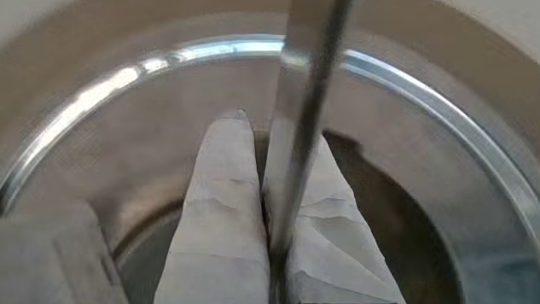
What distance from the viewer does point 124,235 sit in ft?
0.681

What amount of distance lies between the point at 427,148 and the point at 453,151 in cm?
1.0

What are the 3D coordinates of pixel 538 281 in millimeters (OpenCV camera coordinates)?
(100, 49, 218)

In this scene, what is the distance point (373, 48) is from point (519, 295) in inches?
4.41

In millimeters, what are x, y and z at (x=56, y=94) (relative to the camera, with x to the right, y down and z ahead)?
(-88, -24, 219)

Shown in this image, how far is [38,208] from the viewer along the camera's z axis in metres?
0.205

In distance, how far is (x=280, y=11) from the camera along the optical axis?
0.798 feet

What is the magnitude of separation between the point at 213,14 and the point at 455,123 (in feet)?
0.364

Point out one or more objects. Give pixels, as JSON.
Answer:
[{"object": "thin rod", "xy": [316, 40]}]

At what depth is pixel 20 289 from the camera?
0.182 m

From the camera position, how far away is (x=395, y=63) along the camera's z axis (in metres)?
0.239

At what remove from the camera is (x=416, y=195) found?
226mm

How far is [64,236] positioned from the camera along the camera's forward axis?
0.192 metres

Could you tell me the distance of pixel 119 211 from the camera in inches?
8.30

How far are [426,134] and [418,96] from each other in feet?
0.054
